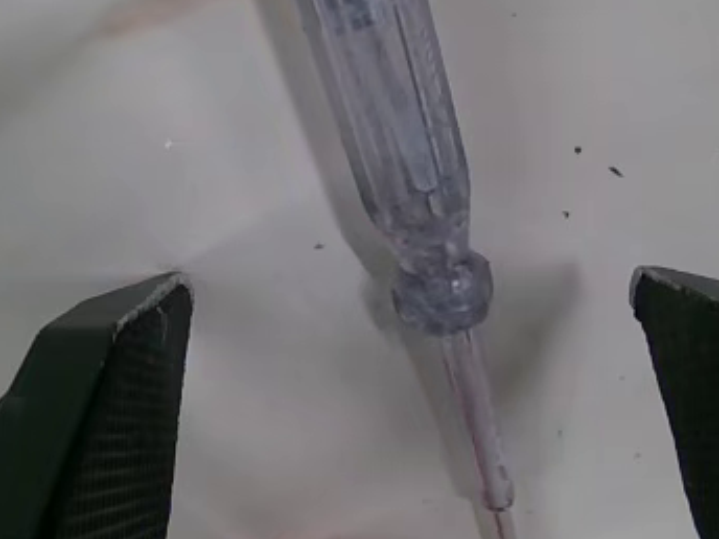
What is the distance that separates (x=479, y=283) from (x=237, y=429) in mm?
39

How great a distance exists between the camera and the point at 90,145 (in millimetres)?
90

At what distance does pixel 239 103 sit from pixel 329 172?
1.4cm

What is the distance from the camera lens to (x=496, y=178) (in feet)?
0.332

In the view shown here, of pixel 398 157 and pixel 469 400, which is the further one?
pixel 469 400

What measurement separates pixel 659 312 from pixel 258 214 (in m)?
0.052

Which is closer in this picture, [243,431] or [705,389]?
[705,389]

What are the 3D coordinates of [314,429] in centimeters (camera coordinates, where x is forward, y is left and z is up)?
(11.5, 0.6, -2.2)

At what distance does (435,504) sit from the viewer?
0.414ft

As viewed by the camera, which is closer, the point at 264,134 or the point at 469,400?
the point at 264,134

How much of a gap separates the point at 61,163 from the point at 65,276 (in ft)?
0.047

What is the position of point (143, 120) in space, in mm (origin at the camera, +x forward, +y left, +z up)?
(90, 24, 17)

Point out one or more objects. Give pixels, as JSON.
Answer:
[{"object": "clear-handled screwdriver", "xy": [375, 84]}]

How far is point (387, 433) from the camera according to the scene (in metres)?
0.118

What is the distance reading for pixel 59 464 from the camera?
62 millimetres

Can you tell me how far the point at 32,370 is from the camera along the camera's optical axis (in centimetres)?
7.4

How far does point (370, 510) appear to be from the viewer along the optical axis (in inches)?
4.90

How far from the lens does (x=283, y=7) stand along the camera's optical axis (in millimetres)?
87
